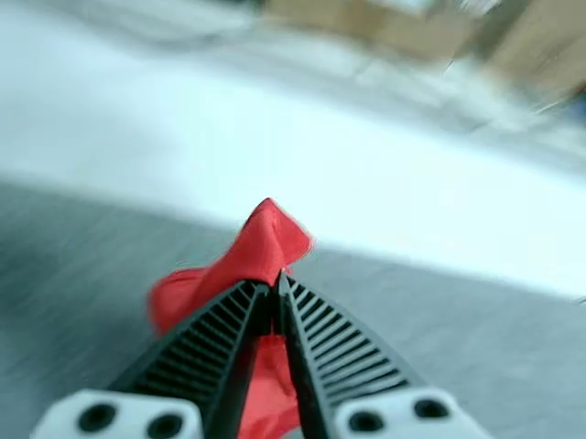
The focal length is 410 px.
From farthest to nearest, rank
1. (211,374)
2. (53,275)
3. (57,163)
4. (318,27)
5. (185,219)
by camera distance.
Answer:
(185,219) → (57,163) → (53,275) → (318,27) → (211,374)

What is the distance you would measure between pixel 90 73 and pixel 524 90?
46.0cm

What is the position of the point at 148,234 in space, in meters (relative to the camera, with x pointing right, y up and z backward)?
(-0.166, -0.017, -0.477)

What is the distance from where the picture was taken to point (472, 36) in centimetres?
37.2

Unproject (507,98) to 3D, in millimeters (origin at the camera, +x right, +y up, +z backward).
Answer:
(238, 135, -461)

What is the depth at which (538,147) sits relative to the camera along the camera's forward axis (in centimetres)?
45.4

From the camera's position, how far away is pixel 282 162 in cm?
45.7

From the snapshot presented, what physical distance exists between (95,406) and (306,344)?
0.045 meters

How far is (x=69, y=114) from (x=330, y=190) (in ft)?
0.939

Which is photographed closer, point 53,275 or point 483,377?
point 53,275

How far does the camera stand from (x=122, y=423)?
0.070 meters

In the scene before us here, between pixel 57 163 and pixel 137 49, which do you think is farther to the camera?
pixel 57 163

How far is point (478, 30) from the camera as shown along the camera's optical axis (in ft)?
1.208

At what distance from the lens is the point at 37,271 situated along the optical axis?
1.324ft

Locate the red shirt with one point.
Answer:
[265,242]

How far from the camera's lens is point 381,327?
1.624 feet

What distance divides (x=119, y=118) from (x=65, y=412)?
1.288 feet

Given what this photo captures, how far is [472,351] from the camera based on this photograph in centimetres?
51.8
